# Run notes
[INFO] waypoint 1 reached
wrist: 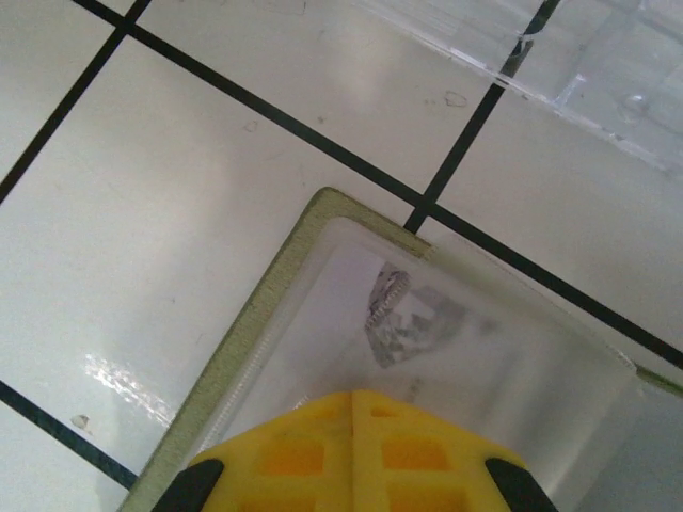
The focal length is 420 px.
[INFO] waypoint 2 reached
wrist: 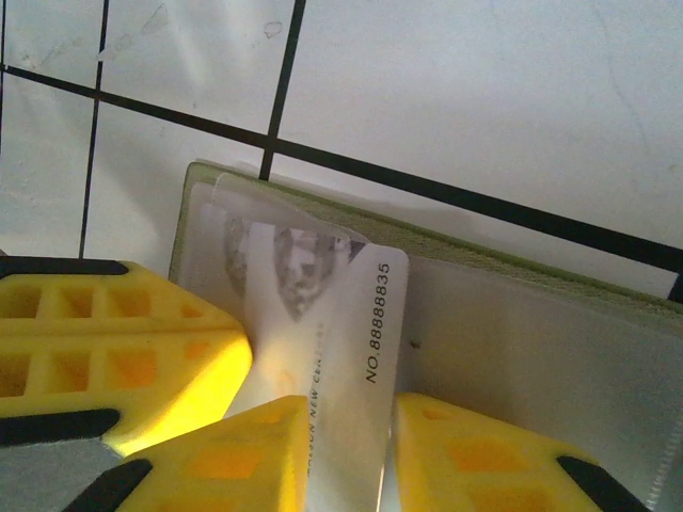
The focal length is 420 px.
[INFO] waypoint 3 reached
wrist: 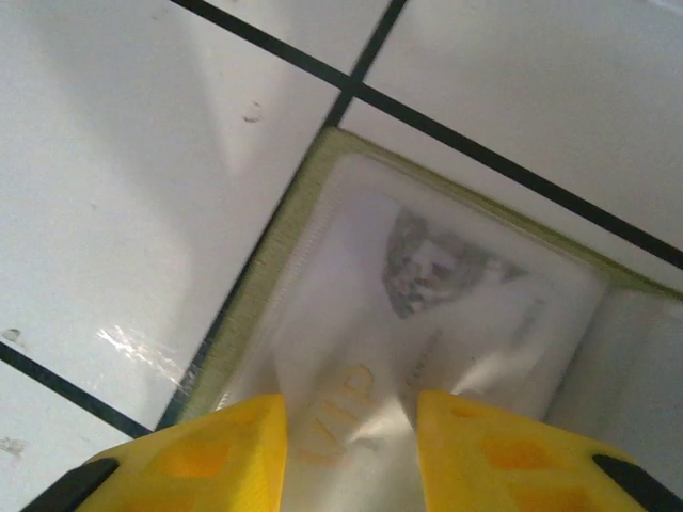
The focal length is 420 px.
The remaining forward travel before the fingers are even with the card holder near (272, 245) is 2.3 centimetres.
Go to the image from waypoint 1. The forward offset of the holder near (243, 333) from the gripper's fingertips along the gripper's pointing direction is 1.9 centimetres.
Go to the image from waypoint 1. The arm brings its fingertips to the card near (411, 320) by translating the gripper 1.5 centimetres to the right, 1.4 centimetres up and 1.7 centimetres forward.
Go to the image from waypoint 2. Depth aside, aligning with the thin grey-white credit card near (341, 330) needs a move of 0.2 centimetres to the left and 1.8 centimetres up.
